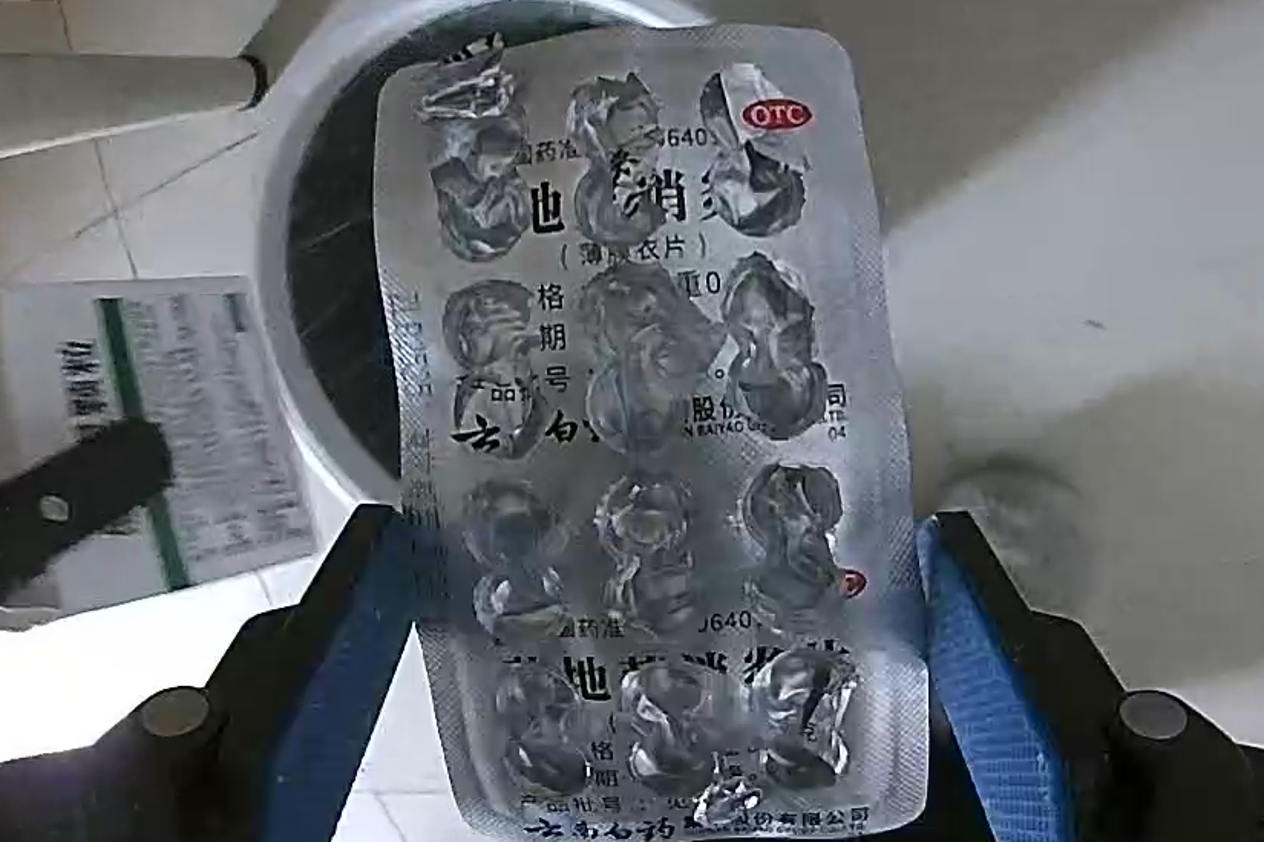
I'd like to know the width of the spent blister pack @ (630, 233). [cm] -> 6.0cm
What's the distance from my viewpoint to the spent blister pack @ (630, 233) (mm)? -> 108mm
